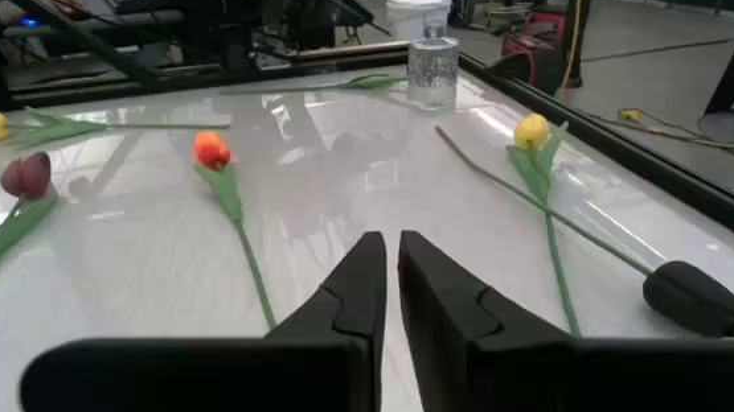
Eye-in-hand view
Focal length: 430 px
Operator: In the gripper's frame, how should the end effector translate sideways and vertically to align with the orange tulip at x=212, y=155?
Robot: Left 15.6 cm, down 7.6 cm.
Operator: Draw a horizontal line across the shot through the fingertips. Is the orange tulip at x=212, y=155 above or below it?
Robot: Above.
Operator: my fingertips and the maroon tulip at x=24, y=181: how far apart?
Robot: 43.9 cm.
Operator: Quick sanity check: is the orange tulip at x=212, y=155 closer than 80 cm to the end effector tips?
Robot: Yes.
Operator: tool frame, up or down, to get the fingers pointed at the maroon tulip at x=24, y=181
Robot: Down.
